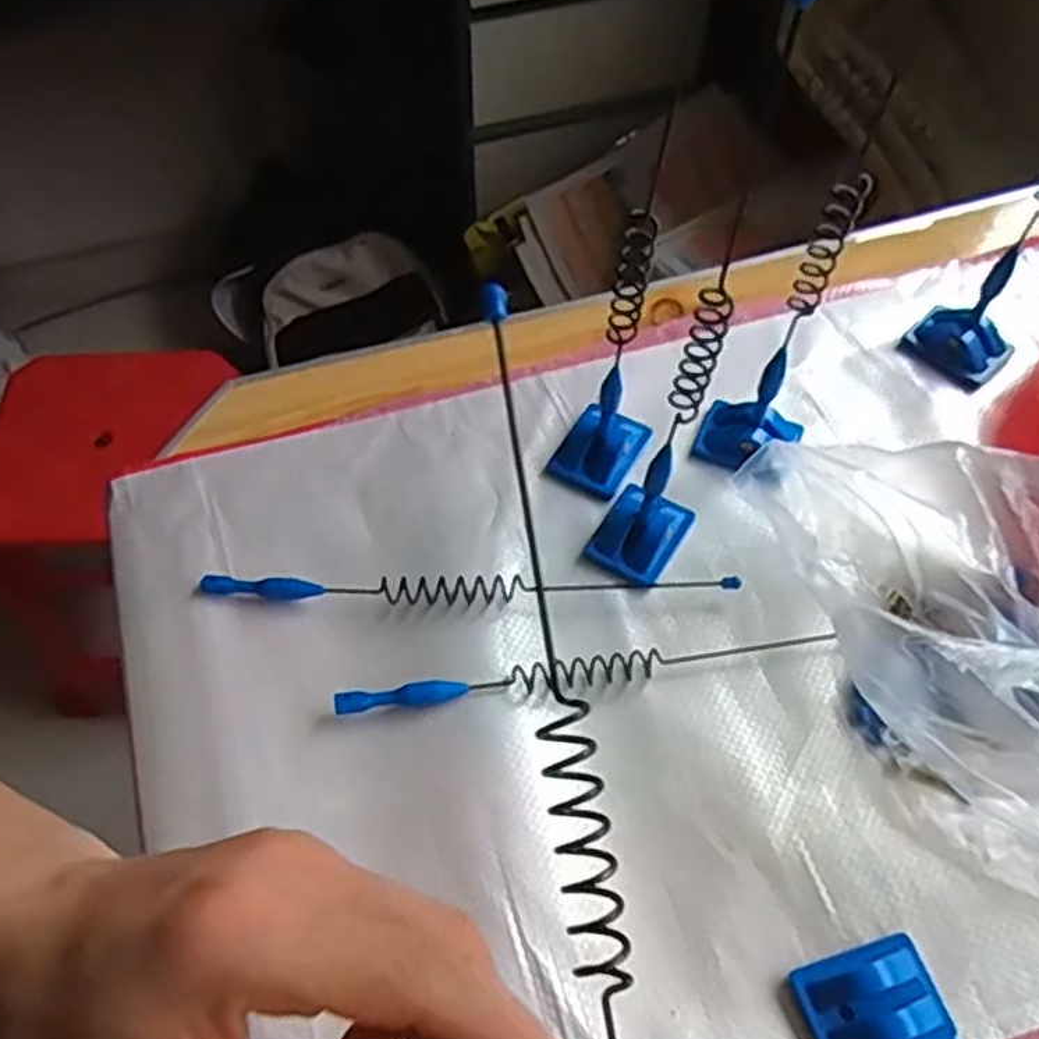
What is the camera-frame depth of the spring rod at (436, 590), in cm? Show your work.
Edges: (193, 590), (740, 590)
Physical span parallel to the image plane ≈ 23.2 cm
Span in the image = 740 − 193 = 547 px
Focal length ≈ 900 px
Distance = focal length × physical span / span in the image = 900 × 23.2 / 547 = 38.2 cm
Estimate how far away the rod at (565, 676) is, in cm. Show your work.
Edges: (334, 714), (833, 642)
Physical span parallel to the image plane ≈ 20.3 cm
Span in the image = √((833 − 334)² + (714 − 642)²) = 504 px
Distance = focal length × physical span / span in the image = 900 × 20.3 / 504 = 36.2 cm
